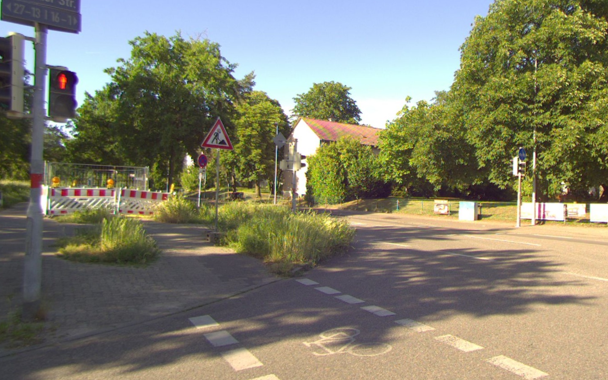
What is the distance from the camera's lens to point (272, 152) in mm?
58376

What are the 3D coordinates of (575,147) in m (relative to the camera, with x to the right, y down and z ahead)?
(12.23, -1.85, 18.85)

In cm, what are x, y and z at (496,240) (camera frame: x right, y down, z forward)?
(575, 145, 1276)

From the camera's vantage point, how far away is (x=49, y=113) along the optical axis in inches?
214

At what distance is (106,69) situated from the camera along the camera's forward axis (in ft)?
113

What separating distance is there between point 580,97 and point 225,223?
17.8 m

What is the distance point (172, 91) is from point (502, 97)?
19.6m

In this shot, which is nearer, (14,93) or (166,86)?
(14,93)

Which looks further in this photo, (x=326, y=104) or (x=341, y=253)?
(x=326, y=104)

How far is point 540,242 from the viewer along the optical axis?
12.4 m

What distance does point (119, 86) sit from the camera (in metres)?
30.3

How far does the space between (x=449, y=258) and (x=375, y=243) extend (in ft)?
9.63

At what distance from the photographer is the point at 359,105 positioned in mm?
75625

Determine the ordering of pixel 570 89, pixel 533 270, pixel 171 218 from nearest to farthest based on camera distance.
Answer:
pixel 533 270 < pixel 171 218 < pixel 570 89

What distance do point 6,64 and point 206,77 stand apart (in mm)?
22005

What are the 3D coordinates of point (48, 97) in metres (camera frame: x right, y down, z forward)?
(-2.88, -1.01, 5.31)

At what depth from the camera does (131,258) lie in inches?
323

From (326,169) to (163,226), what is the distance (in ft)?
94.8

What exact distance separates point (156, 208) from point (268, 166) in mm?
39141

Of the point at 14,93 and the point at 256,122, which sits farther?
the point at 256,122

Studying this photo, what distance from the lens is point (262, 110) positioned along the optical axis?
193 feet

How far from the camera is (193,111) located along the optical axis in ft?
87.6

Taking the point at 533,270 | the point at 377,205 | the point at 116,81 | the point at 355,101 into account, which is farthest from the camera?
the point at 355,101
